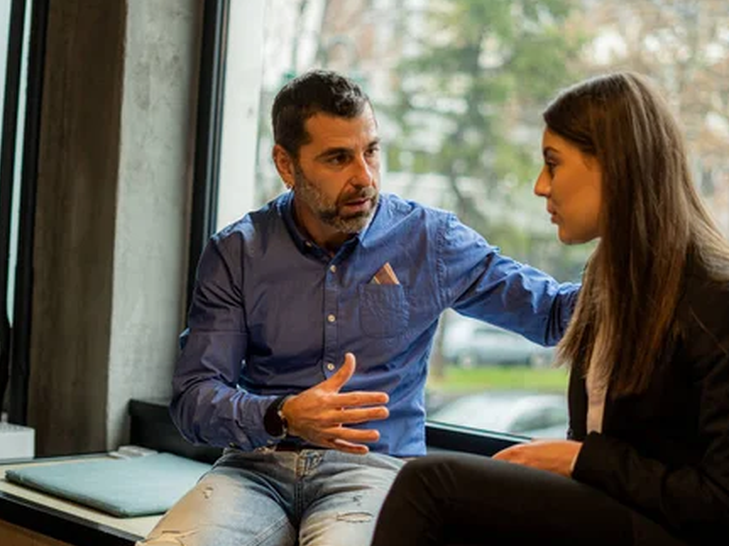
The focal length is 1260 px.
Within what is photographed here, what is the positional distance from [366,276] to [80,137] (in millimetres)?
1464

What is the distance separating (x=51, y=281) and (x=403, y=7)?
136 centimetres

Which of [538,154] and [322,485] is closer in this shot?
[322,485]

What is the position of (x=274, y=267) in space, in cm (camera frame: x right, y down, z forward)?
(-19, -1, 271)

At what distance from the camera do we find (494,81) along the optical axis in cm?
341

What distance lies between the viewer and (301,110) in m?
2.67

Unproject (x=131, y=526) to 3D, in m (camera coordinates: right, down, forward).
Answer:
(-0.52, 0.57, 2.85)

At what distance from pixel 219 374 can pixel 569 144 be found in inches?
38.2

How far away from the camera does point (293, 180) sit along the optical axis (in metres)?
2.72

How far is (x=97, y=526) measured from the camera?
2.83 meters

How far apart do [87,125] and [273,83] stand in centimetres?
59

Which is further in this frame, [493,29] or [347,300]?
[493,29]

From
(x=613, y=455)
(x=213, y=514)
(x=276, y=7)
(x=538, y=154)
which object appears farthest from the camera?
(x=276, y=7)

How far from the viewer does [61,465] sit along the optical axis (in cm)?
343

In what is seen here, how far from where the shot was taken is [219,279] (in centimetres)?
272

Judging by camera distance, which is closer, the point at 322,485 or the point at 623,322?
the point at 623,322

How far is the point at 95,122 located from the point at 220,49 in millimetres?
434

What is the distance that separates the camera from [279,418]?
2.40m

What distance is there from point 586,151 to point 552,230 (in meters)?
1.14

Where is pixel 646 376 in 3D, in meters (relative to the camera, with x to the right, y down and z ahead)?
(0.43, 0.16, 1.90)

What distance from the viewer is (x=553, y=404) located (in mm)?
3147

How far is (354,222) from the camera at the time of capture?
2.62m

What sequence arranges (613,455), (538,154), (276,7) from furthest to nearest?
(276,7)
(538,154)
(613,455)
